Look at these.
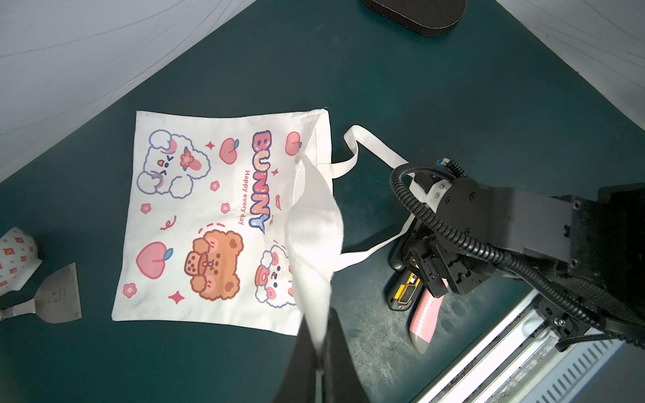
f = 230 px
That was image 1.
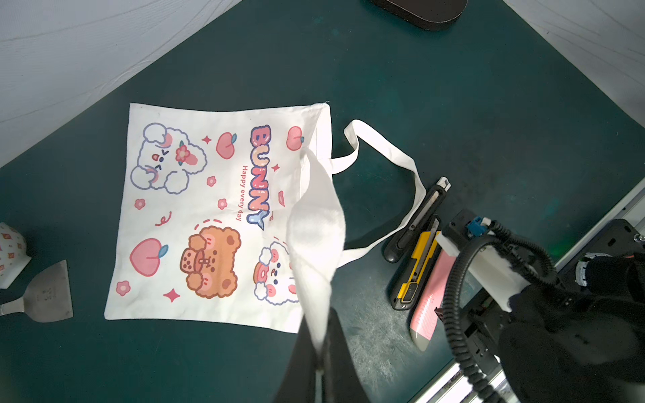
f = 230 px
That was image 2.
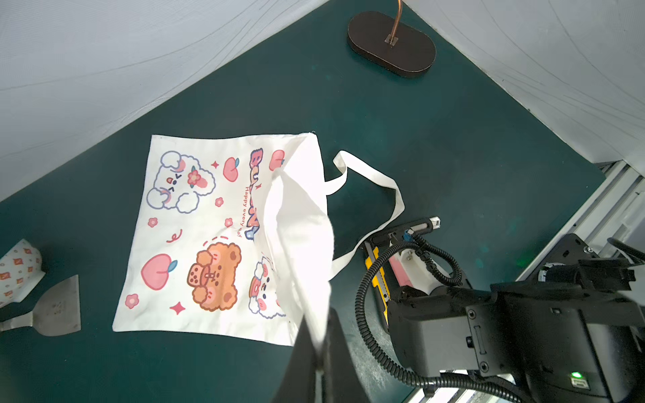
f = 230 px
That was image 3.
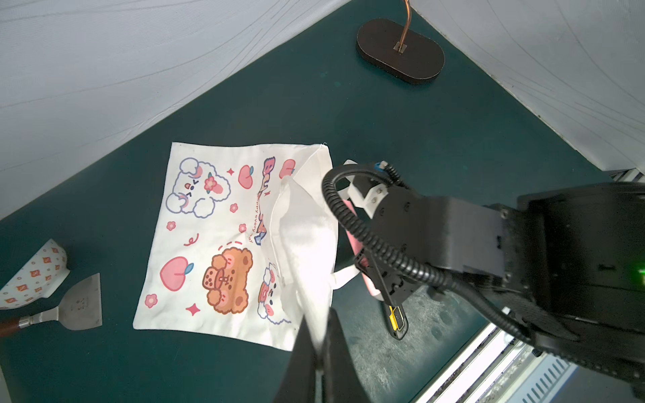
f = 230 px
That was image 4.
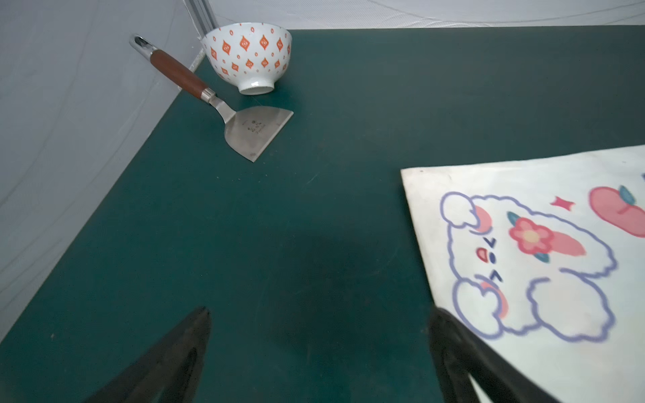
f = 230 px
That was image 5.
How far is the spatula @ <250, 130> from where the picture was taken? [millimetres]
300
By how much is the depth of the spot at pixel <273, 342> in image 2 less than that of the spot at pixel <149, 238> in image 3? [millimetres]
76
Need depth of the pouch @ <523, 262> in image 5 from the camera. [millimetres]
180
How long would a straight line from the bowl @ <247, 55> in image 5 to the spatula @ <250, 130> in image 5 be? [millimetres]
81
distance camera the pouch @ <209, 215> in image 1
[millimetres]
402
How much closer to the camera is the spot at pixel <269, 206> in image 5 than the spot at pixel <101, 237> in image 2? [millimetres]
156
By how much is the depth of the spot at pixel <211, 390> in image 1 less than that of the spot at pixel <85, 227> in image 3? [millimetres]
83
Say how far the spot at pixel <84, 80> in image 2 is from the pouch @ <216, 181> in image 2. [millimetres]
294
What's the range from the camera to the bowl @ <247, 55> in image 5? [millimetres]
268
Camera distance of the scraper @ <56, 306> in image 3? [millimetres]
402
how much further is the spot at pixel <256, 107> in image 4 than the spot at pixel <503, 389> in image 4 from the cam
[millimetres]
161
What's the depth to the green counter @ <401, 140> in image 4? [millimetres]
499
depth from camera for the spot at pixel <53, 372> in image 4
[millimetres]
401
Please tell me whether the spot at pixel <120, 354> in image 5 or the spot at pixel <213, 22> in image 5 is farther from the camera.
spot at pixel <213, 22> in image 5
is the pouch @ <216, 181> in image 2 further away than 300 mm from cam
Yes
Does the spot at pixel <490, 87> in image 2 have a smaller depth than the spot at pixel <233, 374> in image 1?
No
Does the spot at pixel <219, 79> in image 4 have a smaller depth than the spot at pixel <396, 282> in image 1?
No
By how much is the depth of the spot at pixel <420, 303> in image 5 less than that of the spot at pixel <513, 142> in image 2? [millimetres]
216
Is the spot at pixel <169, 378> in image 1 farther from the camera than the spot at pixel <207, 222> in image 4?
No
